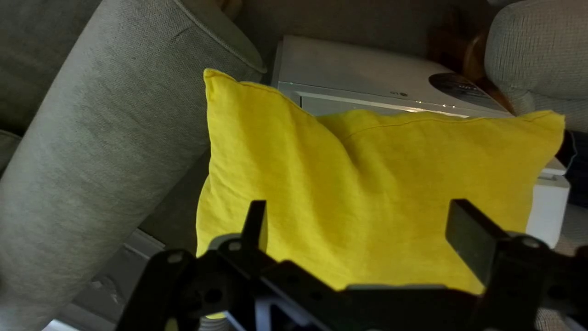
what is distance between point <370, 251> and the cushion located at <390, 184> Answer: 2.6 inches
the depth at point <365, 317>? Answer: 2.9 inches
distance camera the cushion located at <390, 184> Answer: 12.5 inches
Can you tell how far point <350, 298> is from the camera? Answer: 3.4 inches
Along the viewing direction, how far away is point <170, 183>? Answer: 25.5 inches
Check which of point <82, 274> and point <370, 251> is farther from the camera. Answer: point <82, 274>
